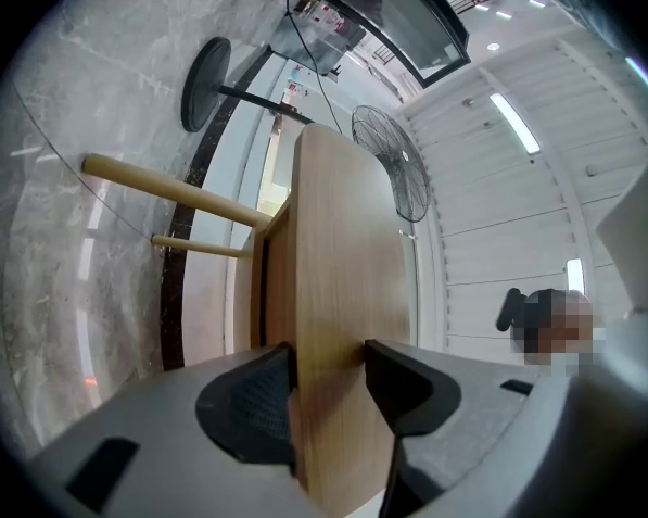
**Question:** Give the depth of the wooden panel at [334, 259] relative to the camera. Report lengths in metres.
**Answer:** 0.105

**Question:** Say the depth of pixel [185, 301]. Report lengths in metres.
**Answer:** 0.574

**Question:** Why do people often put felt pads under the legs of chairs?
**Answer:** Felt pads help keep the chair legs from scratching the floor and make them quieter to move.

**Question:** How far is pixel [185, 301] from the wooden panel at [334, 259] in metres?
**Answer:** 0.786

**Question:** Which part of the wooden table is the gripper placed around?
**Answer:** The gripper's two black-tipped fingers are on either side of the edge of the tabletop.

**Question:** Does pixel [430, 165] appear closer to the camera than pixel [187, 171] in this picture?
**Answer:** no

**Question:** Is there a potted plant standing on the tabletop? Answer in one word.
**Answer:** No

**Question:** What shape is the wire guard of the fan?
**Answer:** The fan's wire guard is round.

